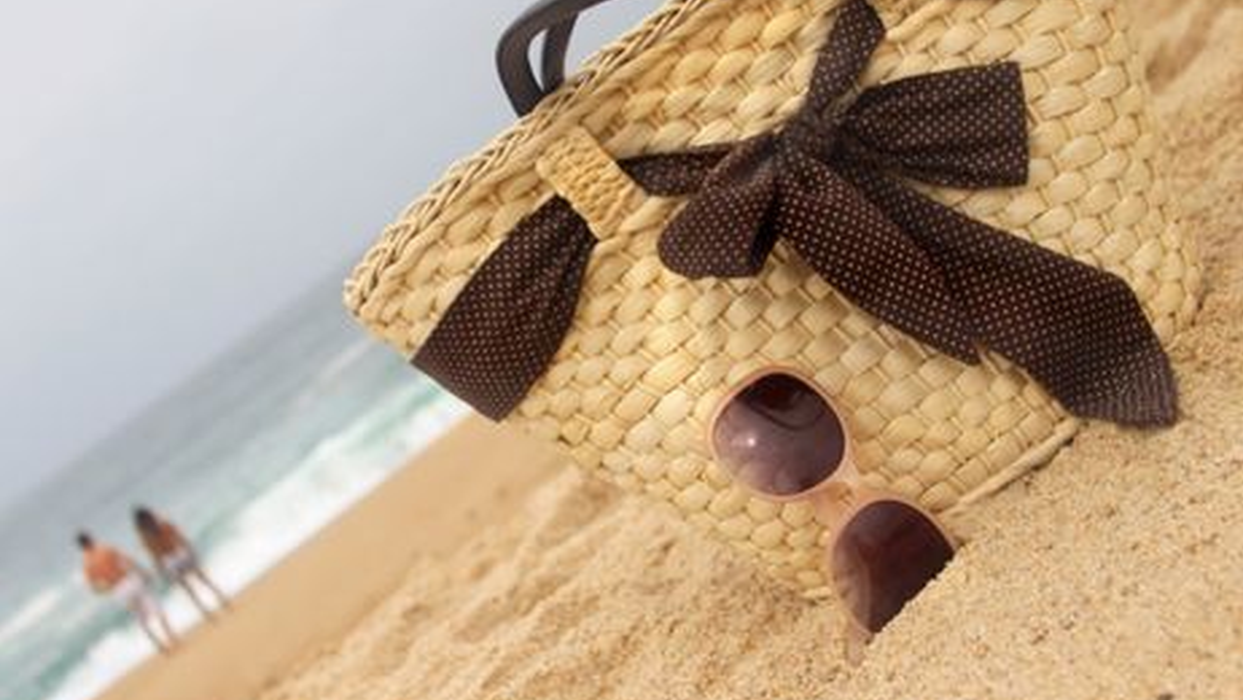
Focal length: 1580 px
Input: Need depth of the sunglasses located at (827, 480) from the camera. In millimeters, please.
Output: 741 millimetres
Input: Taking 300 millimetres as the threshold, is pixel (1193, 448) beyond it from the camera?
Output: yes
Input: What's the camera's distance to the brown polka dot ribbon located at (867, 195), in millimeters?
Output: 727 millimetres
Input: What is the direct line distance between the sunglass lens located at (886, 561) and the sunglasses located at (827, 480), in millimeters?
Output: 51 millimetres
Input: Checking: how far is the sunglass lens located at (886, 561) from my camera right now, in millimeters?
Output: 752 millimetres
